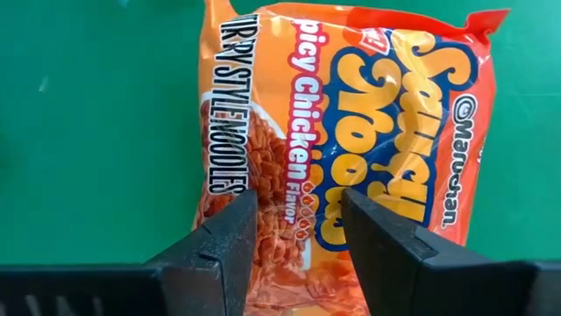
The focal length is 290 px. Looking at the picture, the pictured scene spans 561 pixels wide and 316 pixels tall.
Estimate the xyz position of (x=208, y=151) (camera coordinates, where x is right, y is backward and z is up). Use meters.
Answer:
(-0.026, -0.105, 0.002)

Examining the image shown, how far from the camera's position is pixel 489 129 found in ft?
0.458

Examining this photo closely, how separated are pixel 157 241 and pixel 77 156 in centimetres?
5.6

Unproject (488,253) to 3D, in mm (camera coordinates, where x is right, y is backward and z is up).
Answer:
(105, -142, -48)

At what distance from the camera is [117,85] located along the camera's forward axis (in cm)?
13.5

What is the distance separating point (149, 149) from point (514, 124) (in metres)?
0.179

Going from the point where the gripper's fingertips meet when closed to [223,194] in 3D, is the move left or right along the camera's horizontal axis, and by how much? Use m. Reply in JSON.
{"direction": "left", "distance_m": 0.031}

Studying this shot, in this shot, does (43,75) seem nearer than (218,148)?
No

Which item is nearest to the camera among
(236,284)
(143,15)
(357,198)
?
(236,284)

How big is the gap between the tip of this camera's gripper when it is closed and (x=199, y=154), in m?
0.060

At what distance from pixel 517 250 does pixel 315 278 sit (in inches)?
4.39

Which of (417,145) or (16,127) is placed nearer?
(417,145)

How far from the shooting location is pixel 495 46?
138 millimetres

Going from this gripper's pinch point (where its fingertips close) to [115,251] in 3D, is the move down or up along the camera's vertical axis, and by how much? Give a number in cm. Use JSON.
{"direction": "down", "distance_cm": 2.7}

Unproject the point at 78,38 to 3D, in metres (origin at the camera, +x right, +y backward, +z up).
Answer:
(-0.095, -0.133, 0.056)

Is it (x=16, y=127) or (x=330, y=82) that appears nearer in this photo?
(x=330, y=82)

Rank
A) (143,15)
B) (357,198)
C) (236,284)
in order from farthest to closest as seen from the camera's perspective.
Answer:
(143,15) → (357,198) → (236,284)

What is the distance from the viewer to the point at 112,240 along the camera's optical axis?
0.138 m

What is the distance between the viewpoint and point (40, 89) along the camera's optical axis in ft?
0.440

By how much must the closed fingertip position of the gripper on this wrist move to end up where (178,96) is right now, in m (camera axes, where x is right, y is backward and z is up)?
(-0.058, -0.027, 0.047)

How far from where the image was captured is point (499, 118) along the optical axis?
0.458 ft

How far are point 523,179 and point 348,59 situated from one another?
115 millimetres

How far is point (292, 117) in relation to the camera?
0.335 feet

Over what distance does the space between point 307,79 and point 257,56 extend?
1.9 centimetres

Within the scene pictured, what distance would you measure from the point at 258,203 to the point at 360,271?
42 millimetres

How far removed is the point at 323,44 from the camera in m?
0.101

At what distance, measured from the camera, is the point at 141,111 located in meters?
0.136
